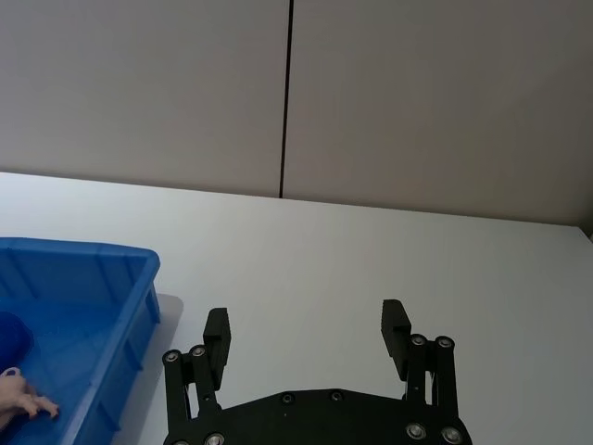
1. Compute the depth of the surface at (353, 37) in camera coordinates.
about 37.8 centimetres
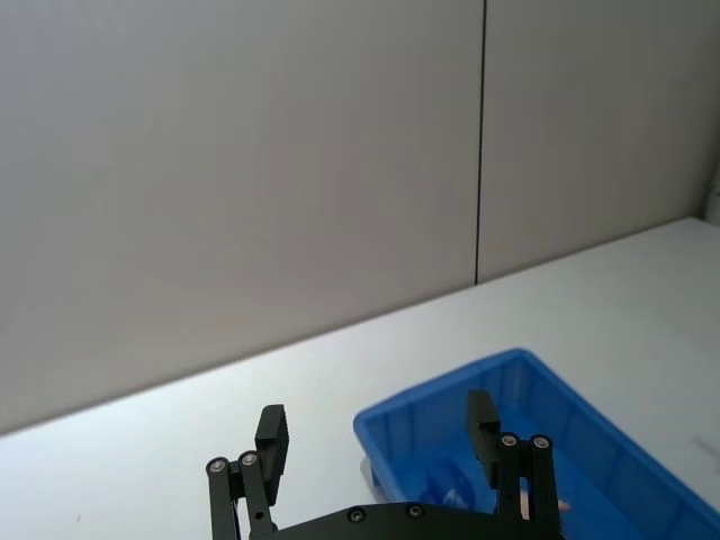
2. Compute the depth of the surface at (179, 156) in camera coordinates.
about 41.5 centimetres
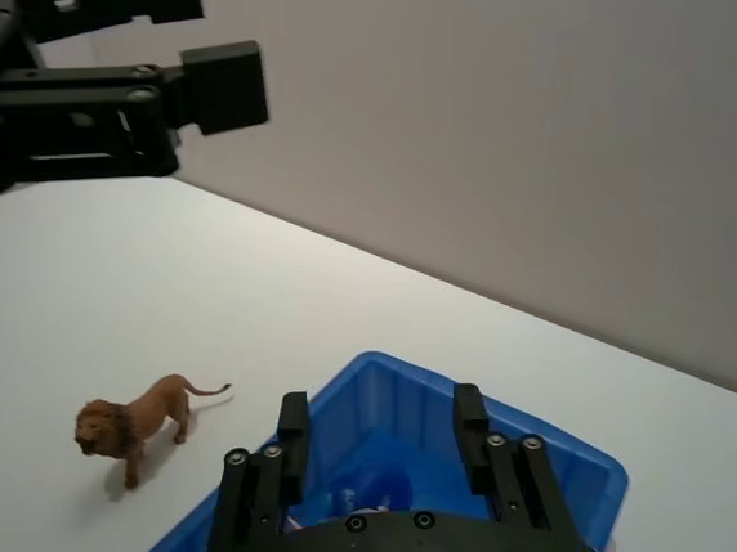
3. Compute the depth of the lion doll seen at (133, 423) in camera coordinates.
about 33.1 centimetres
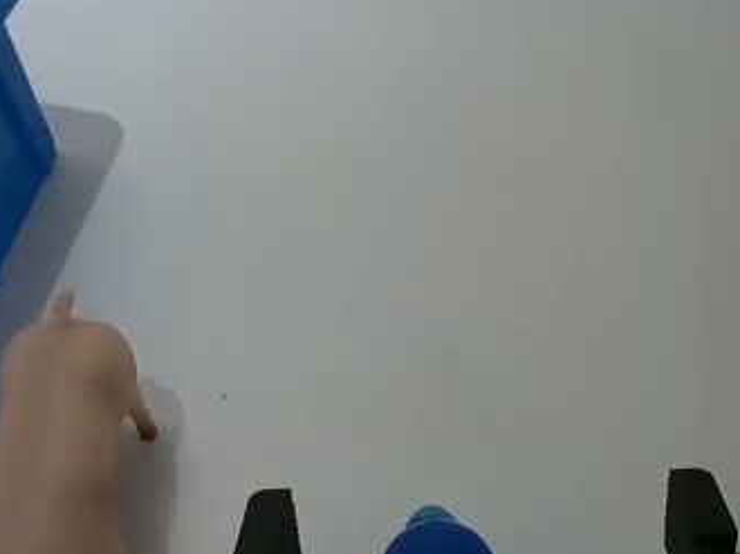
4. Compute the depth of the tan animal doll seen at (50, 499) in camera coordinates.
about 19.5 centimetres
